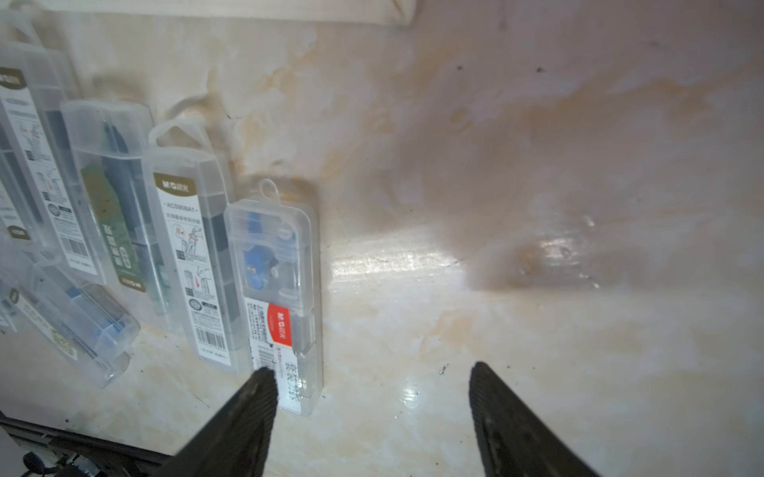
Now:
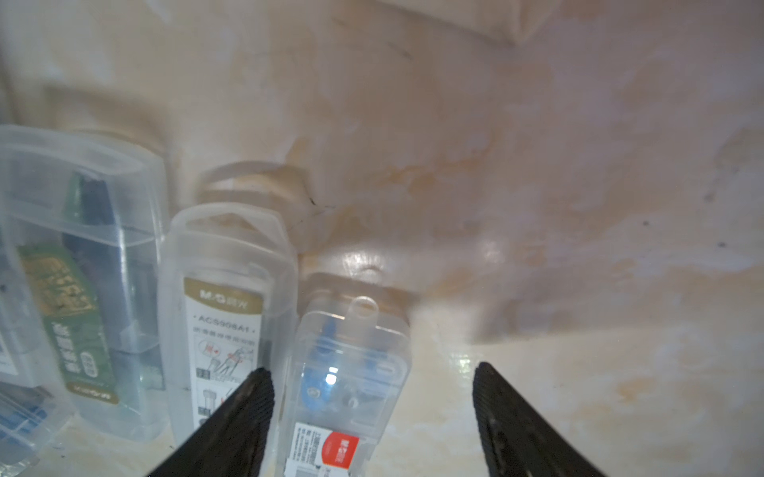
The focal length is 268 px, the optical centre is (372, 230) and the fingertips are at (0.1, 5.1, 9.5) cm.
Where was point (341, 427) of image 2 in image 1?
[274, 300]
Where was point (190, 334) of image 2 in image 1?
[165, 219]
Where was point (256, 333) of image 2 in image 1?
[198, 212]
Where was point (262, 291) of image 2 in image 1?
[193, 176]
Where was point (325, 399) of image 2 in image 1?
[257, 272]
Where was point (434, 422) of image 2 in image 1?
[369, 315]
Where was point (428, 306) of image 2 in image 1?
[325, 191]
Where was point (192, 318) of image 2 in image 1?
[164, 206]
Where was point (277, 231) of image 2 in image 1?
[198, 133]
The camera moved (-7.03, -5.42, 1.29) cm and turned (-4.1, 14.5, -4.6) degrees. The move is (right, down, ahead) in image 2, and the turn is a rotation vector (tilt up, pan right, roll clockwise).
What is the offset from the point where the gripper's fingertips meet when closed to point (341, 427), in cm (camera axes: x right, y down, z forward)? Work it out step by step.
Same point in image 1: (274, 300)
Lens distortion: small
Corrected for the turn = (274, 300) rotated by (4.1, -14.5, 4.6) degrees = (184, 276)
Parallax in x = 184 - 341 = -157 px
Pixels from centre = 184 - 372 = -188 px
Depth = (focal length * move right - pixels from centre * move ahead) / parallax = (268 * (-7.03) - (-188) * 1.29) / (-157) = (-1884.04 - (-242.52)) / (-157) = -1641.52 / (-157) = 10.5 cm
Right of the camera ≈ -1.2 cm
Down from the camera ≈ 7.3 cm
From the fingertips = (right, down, depth) - fingertips = (-1.2, 7.3, 10.5) - (0.1, 5.1, 9.5) = (-1.3, 2.2, 1.0) cm
Between the fingers? no
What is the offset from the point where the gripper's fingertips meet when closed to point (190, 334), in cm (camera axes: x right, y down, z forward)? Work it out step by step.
Same point in image 1: (165, 219)
Lens distortion: small
Corrected for the turn = (165, 219) rotated by (4.1, -14.5, 4.6) degrees = (27, 169)
Parallax in y = 169 - 334 = -165 px
Pixels from centre = 169 - 230 = -61 px
Depth = (focal length * move down - pixels from centre * move ahead) / parallax = (268 * (-5.42) - (-61) * 1.29) / (-165) = (-1452.56 - (-78.69)) / (-165) = -1373.87 / (-165) = 8.3 cm
Right of the camera ≈ -5.7 cm
Down from the camera ≈ 3.0 cm
From the fingertips = (right, down, depth) - fingertips = (-5.7, 3.0, 8.3) - (0.1, 5.1, 9.5) = (-5.8, -2.1, -1.2) cm
Between the fingers? no
